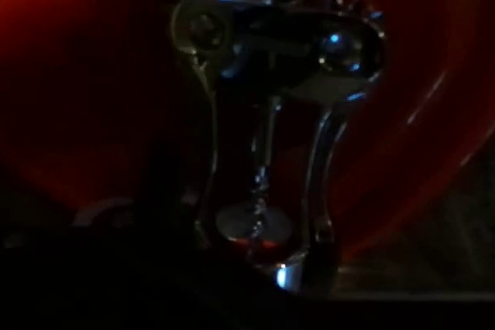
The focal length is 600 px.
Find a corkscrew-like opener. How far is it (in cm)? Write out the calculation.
Pixel: (276, 48)
Edges: (187, 61), (383, 34)
Span in the image = √((383 - 187)² + (61 - 34)²) = 198 px
Real span ≈ 5.2 cm
Depth = focal length × real span / span in the image = 600 × 5.2 / 198 = 15.8 cm
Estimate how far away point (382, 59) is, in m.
0.156
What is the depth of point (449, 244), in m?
0.226
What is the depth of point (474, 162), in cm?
20.6
